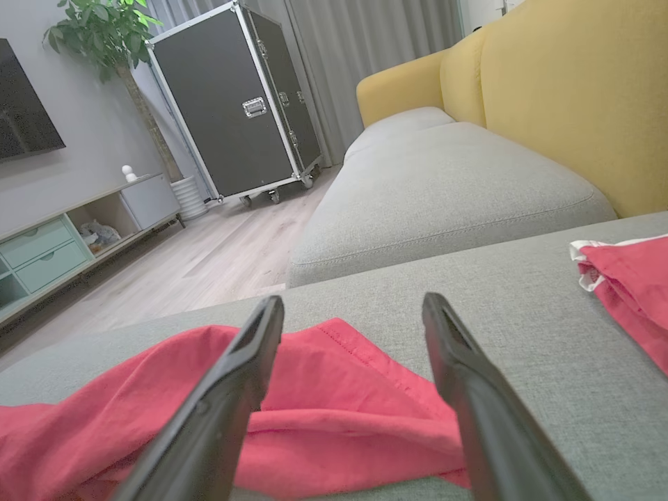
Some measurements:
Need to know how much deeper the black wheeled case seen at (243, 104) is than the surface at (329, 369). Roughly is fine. approx. 2.3 meters
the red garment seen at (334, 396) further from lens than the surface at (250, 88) no
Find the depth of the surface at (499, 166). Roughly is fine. approx. 0.7 meters
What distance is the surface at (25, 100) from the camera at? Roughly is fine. approx. 2.3 meters
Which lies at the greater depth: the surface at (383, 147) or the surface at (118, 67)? the surface at (118, 67)
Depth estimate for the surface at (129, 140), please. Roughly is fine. approx. 3.1 meters
